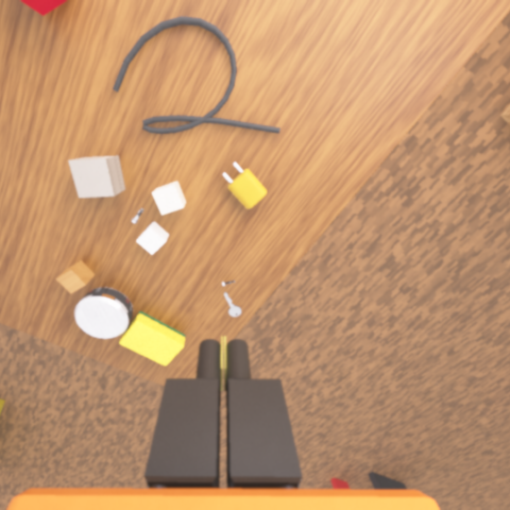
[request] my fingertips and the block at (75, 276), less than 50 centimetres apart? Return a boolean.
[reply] True
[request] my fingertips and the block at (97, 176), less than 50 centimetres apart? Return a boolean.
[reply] True
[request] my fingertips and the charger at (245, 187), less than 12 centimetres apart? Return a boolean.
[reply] False
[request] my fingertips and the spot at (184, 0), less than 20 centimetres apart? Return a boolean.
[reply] False
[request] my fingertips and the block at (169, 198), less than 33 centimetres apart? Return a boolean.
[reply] True
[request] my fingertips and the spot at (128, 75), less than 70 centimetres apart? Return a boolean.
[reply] True
